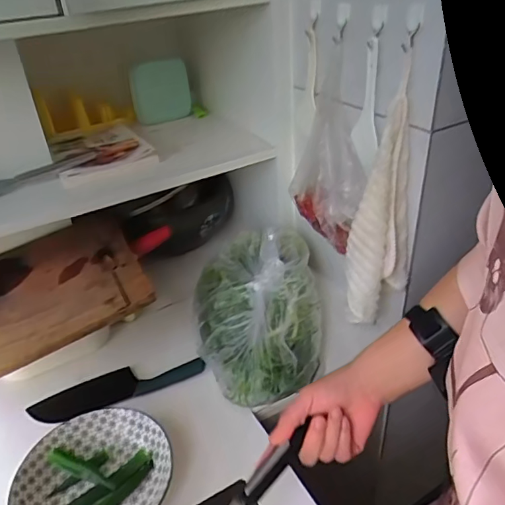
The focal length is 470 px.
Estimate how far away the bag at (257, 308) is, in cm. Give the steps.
Edges: (257, 230), (257, 412)
True size ≈ 31.4 cm
Size in the image = 412 - 230 = 182 px
Depth = focal length · true size / size in the image = 470 · 31.4 / 182 = 81.1 cm
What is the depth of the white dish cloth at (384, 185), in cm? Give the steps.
Edges: (406, 52), (401, 288)
True size ≈ 34.7 cm
Size in the image = √((406 - 401)² + (288 - 52)²) = 236 px
Depth = focal length · true size / size in the image = 470 · 34.7 / 236 = 69.1 cm
